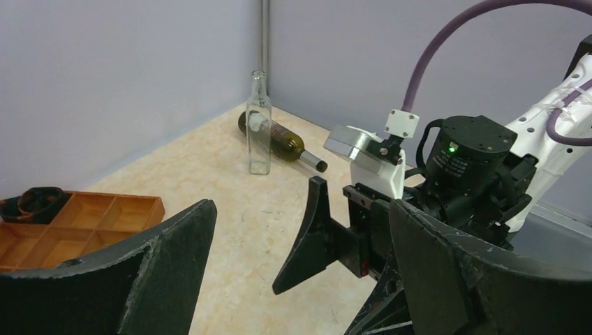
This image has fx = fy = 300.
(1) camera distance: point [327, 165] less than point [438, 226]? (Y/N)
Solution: N
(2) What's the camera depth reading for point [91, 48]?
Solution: 59.4 cm, roughly.
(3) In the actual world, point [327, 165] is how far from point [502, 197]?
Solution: That's roughly 46.9 cm.
